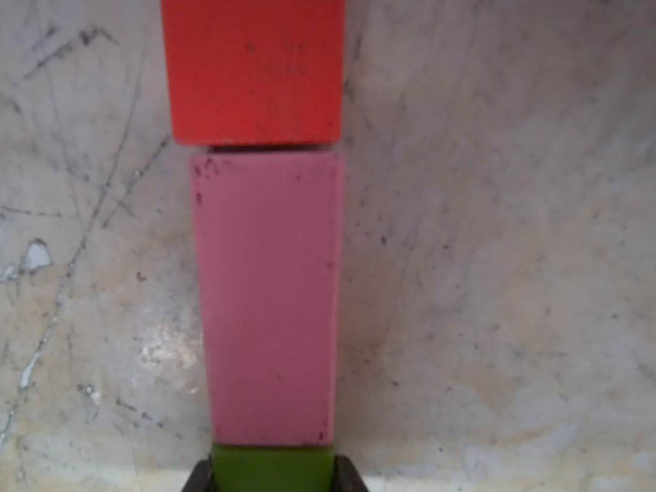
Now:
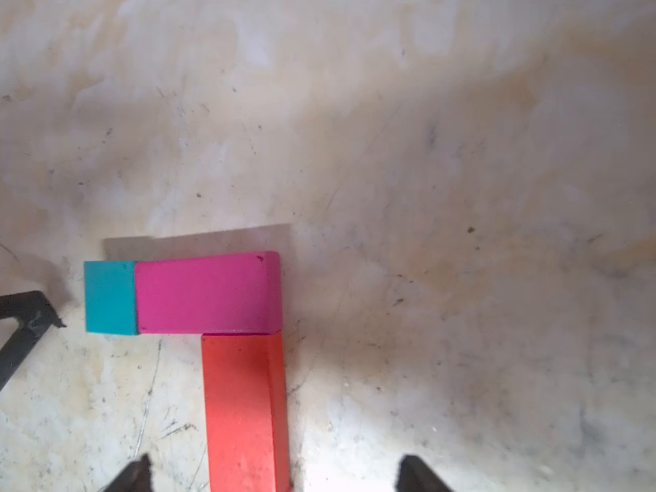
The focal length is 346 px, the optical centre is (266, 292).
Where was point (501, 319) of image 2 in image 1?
out of view
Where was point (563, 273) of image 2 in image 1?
out of view
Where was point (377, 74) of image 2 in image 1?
out of view
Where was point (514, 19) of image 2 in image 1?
out of view
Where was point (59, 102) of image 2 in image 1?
out of view
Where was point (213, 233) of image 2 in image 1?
out of view
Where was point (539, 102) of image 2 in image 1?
out of view
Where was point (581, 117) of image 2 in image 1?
out of view
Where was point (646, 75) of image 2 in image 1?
out of view
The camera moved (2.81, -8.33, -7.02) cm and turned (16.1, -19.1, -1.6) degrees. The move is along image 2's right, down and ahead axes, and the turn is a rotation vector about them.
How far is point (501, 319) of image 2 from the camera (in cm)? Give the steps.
Match in image 1: out of view, so can't triangulate
Depth by eye ≈ 11.2 cm
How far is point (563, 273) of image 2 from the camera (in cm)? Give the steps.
Match in image 1: out of view, so can't triangulate
Depth by eye ≈ 10.6 cm
